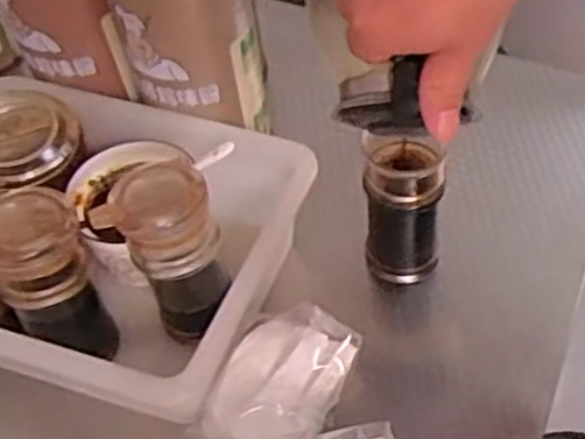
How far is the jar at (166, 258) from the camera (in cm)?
54.2
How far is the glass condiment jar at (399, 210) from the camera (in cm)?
58.5
